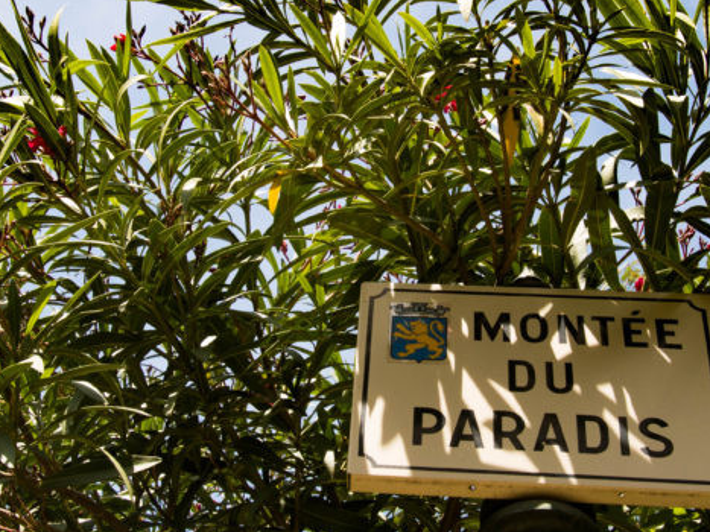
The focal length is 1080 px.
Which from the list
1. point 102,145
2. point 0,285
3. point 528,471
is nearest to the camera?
point 528,471

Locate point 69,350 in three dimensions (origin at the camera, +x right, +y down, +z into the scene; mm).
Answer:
(-407, 120, 1566)

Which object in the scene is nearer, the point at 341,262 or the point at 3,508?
the point at 3,508

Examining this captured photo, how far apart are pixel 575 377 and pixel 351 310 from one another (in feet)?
1.53

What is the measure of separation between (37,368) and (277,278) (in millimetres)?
661

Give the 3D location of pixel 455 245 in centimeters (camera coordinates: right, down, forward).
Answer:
(16, -3, 171)

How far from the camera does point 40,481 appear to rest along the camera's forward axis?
1547mm

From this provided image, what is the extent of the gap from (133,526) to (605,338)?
2.52 feet

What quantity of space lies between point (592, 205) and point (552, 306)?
206 mm

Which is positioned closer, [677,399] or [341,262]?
[677,399]

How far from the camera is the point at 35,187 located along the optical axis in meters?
1.76

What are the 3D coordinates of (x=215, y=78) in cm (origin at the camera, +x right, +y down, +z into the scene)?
(-22, -30, 174)

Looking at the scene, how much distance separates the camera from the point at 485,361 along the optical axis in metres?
1.36

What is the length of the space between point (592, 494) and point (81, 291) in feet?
2.45

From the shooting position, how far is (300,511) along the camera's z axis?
1.64 metres

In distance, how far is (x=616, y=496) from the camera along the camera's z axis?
4.07 feet

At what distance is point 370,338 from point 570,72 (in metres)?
0.54

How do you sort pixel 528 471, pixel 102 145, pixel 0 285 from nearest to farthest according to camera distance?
pixel 528 471 → pixel 0 285 → pixel 102 145

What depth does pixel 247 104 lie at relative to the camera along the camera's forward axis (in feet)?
6.11

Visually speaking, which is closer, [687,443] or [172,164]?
[687,443]

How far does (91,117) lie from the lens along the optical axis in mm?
1840

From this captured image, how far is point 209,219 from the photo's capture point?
1.75 meters

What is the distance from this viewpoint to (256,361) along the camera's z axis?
1646 mm
